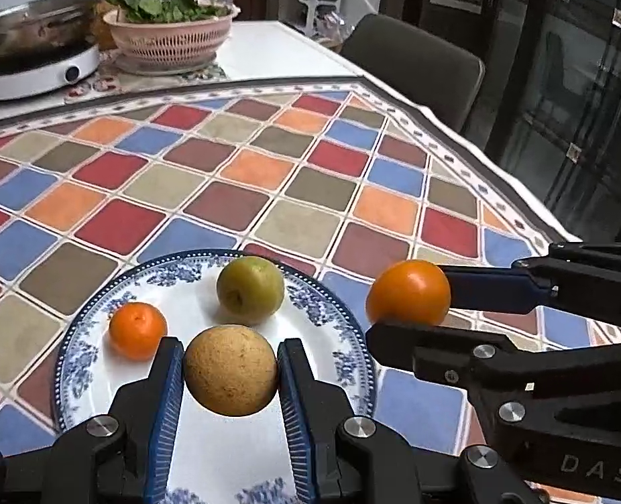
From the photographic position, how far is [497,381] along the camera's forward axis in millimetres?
103

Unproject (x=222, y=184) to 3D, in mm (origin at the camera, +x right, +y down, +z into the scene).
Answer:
(-94, -73, 431)

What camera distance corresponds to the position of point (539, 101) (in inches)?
50.81

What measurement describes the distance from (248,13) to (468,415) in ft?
8.044

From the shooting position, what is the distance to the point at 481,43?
144.0 centimetres

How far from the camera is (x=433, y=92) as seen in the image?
28.64 inches

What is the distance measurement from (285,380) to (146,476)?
0.048m

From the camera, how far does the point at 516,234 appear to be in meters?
0.462

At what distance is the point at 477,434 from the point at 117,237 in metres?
0.347

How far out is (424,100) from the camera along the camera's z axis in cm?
74.0

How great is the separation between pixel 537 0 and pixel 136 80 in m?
1.339

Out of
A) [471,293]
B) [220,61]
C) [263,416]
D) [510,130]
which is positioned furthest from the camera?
[510,130]

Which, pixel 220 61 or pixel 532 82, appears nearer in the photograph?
pixel 220 61

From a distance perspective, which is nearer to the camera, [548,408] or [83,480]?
[83,480]

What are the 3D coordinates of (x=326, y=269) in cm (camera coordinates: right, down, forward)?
(1.5, 1.5, 36.4)

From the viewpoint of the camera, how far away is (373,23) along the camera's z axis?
0.841m

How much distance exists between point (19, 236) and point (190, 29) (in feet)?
1.436

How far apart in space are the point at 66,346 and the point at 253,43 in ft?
2.743

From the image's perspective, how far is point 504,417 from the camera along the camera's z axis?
0.088 m

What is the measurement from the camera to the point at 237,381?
0.103m

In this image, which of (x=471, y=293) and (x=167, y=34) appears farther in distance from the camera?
(x=167, y=34)

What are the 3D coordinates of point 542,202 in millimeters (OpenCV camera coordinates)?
(892, -177, 1379)

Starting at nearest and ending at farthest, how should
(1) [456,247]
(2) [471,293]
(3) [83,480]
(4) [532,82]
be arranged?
(3) [83,480] < (2) [471,293] < (1) [456,247] < (4) [532,82]
